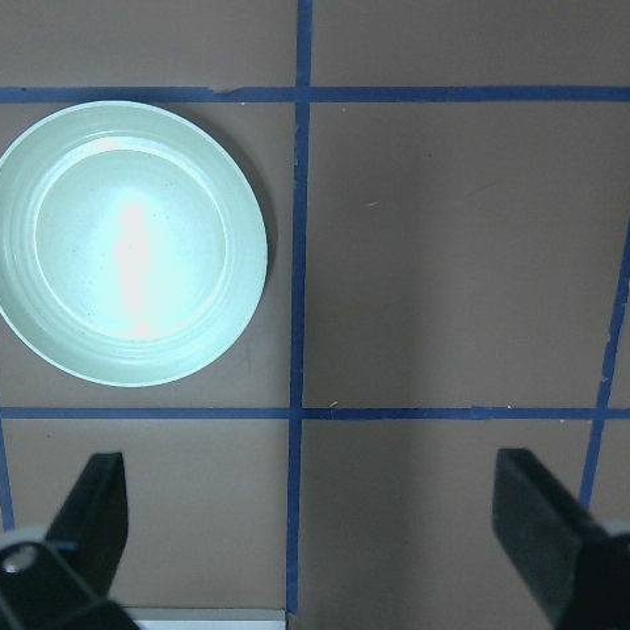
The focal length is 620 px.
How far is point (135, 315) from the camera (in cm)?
45.4
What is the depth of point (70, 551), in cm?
10.9
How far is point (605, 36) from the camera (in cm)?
39.9
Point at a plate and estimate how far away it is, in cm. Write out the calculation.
Position in the image: (121, 235)
Endpoints: (122, 101), (122, 385)
Size in pixels = 385 − 101 = 284 px
Physical size ≈ 19.9 cm
Depth = focal length × physical size ÷ size in pixels = 620 × 19.9 ÷ 284 = 43.4 cm
